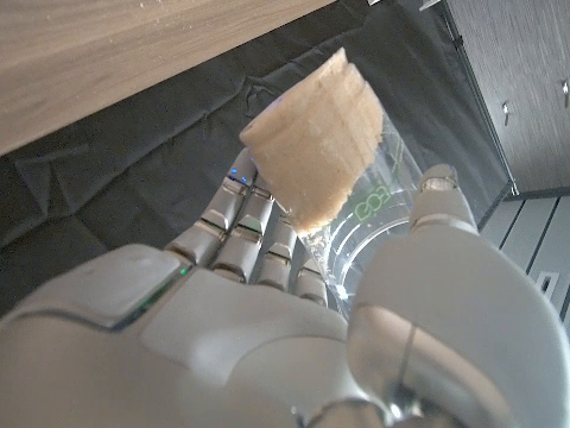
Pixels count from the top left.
### Which one's nearer, point (569, 63) or the sugar cup @ (322, 143)?
the sugar cup @ (322, 143)

### camera to point (201, 169) distance pls
Answer in cm. Round it.
approximately 54 cm

### Could you estimate how far point (5, 61) is from the camera in cm? Round it.
approximately 27 cm

### What's the range from the camera to point (510, 231) in cm? Round it.
approximately 192 cm

### I want the depth gap: how far behind point (210, 193) is point (481, 76) in cm? Round it.
approximately 134 cm

### So how far away from us is point (491, 71) in this picture in cm? Round it.
approximately 183 cm

